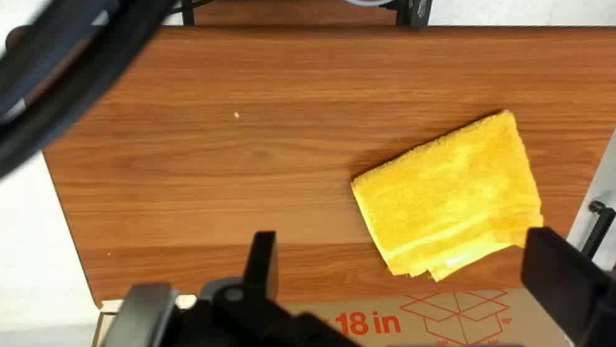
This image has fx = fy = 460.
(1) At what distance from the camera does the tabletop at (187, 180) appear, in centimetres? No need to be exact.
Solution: ~49 cm
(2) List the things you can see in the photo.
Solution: Folded yellow cloth, wooden tabletop, cardboard box, black cables, black gripper parts
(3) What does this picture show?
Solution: A folded yellow cloth lies on a brown wood-grain tabletop, with black gripper parts and cables around the edges and part of a cardboard box at the bottom.
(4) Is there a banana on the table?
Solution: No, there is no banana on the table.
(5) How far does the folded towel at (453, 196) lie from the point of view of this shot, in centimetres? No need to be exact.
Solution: ~50 cm
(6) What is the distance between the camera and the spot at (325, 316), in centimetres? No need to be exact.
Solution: ~58 cm
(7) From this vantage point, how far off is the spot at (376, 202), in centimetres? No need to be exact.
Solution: ~50 cm
